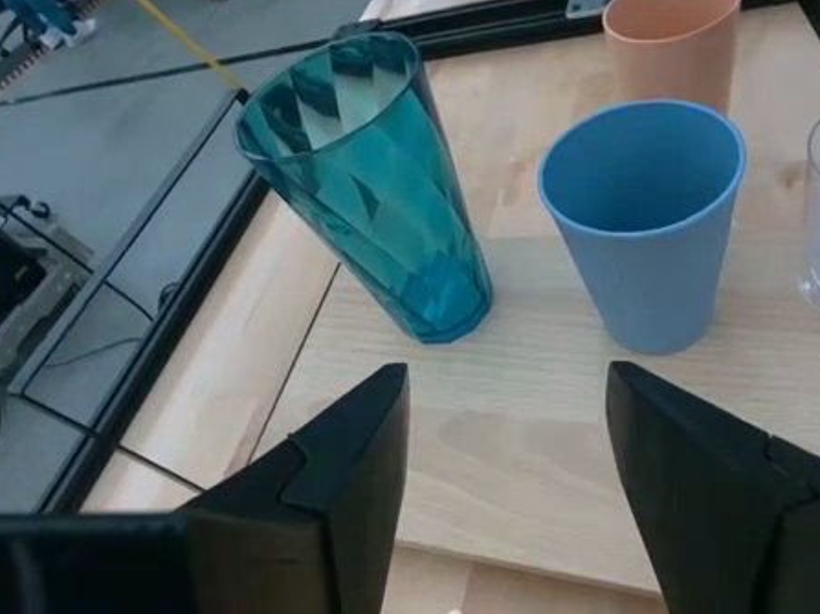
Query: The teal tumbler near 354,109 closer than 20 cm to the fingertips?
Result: No
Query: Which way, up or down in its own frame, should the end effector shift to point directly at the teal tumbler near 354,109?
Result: up
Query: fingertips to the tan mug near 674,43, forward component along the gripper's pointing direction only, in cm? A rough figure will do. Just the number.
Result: 26
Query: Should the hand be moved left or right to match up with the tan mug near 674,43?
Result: right
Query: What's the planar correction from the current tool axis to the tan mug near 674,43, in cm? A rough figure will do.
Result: right by 11 / up by 7
